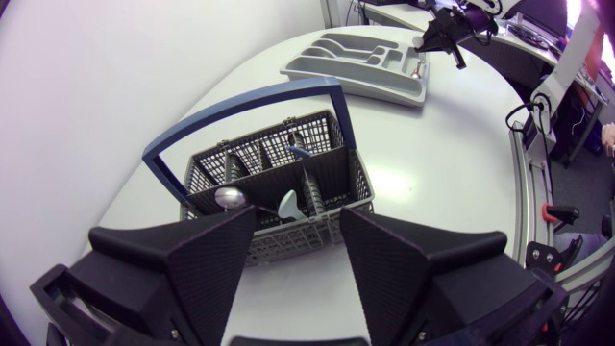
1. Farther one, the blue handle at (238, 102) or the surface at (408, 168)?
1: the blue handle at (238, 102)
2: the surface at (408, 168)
2
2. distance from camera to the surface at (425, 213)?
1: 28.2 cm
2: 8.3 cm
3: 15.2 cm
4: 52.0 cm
1
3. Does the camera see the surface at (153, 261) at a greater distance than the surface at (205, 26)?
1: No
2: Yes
1
